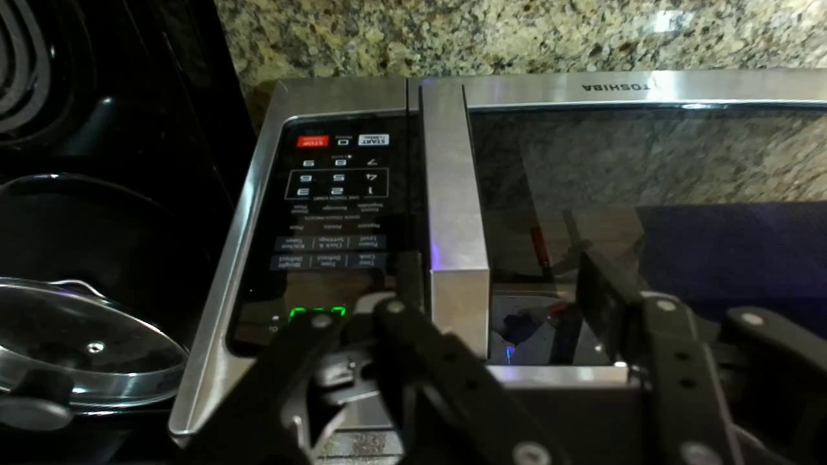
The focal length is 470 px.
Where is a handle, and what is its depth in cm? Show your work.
Position in the image: (460, 272)
Edge pixels: (428, 221), (481, 218)
Apparent size = sqrt((481 - 428)^2 + (221 - 218)^2) = 53 px
True size ≈ 2.3 cm
Distance = focal length * true size / apparent size = 470 * 2.3 / 53 = 20.4 cm
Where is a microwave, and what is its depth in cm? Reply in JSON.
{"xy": [437, 186], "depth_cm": 22.0}
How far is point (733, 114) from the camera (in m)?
0.321
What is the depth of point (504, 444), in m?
0.071
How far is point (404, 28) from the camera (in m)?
0.351
